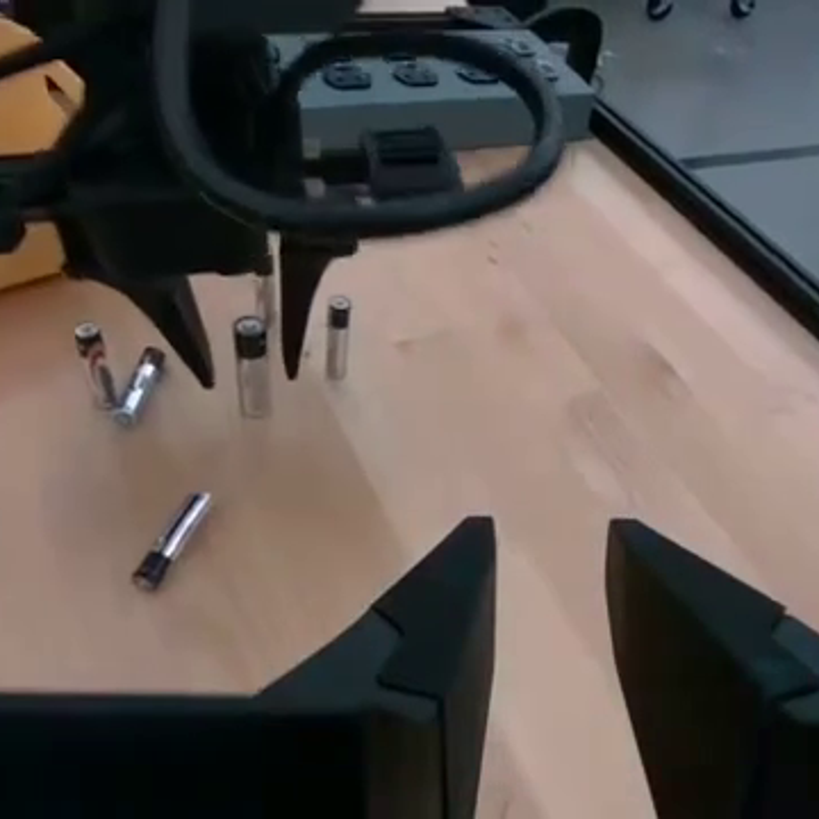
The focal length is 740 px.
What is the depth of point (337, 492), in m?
0.320
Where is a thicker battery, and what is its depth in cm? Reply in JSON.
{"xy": [249, 331], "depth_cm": 30.9}
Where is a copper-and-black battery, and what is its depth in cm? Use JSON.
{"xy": [87, 333], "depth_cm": 29.9}
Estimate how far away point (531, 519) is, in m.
0.329
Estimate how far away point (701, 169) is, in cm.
248.3
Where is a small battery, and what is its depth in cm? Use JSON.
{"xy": [149, 576], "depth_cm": 27.2}
